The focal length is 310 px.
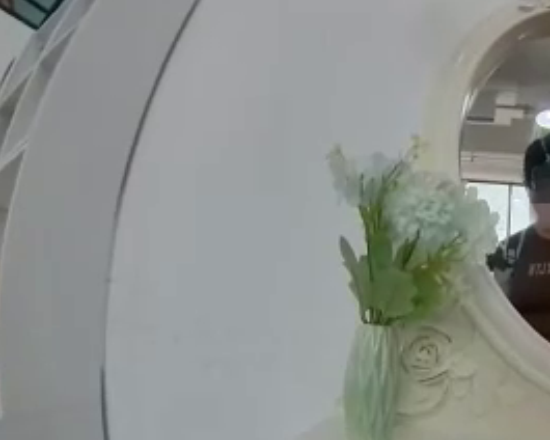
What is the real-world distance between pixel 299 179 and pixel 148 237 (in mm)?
373

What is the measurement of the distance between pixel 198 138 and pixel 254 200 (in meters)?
0.237

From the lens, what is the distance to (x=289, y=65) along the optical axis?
0.641m

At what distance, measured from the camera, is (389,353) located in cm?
25.1

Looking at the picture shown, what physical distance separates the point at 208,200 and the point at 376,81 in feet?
1.163

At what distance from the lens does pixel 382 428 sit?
0.761ft

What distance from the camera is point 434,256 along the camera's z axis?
0.231m

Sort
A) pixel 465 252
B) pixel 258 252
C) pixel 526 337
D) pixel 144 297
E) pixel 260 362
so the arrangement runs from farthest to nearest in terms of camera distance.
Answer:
pixel 144 297
pixel 258 252
pixel 260 362
pixel 526 337
pixel 465 252

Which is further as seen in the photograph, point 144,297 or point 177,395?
point 144,297

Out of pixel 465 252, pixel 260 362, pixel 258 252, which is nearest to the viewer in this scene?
pixel 465 252

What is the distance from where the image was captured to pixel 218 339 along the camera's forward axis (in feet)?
1.762

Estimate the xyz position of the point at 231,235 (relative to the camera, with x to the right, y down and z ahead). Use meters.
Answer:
(-0.074, 0.025, 0.581)

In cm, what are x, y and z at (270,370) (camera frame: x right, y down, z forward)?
(-1.9, 22.3, 46.2)

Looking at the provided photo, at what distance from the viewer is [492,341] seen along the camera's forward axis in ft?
0.868

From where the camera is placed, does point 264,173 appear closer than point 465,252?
No

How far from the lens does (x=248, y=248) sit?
551 millimetres

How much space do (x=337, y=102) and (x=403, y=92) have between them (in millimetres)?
111

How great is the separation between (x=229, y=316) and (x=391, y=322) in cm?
33.5

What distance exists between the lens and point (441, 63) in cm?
42.2

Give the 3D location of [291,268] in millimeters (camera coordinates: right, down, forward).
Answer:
(23, 72, 490)

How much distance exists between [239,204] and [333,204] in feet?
0.592

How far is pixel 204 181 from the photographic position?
66.4 cm
